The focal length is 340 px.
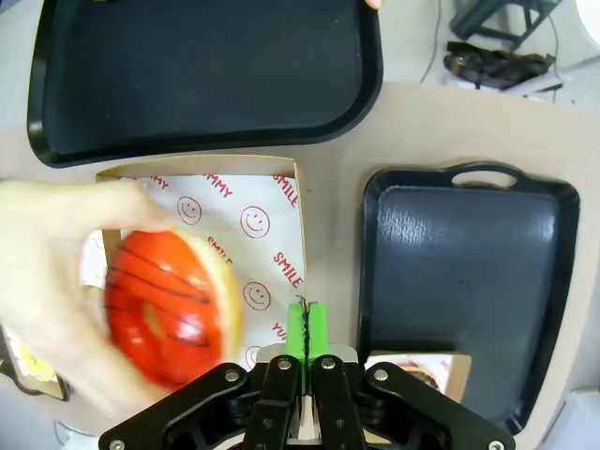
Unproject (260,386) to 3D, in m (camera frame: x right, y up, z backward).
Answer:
(-0.013, -0.048, -0.099)

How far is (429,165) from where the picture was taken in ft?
1.20

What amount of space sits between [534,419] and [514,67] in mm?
993

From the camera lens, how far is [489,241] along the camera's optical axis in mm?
369

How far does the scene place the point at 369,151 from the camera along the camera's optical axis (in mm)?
370

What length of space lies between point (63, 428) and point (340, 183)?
37.43 inches

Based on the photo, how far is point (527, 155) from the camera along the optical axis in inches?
13.78

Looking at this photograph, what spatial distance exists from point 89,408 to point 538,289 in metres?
0.76

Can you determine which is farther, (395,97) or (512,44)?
(512,44)

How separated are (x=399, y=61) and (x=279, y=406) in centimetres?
132.3

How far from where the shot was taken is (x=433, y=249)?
14.82 inches

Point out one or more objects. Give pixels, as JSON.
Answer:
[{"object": "red-glazed donut", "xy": [165, 308]}, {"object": "box", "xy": [259, 220]}]

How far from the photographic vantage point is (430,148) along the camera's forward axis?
14.26 inches

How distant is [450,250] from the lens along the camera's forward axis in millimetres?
375

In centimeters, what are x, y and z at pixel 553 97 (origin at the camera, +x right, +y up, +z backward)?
(107.8, 57.8, -108.1)

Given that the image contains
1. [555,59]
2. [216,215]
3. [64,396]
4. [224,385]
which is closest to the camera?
[224,385]

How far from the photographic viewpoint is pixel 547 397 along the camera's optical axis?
405 millimetres

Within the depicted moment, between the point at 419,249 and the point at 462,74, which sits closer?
the point at 419,249
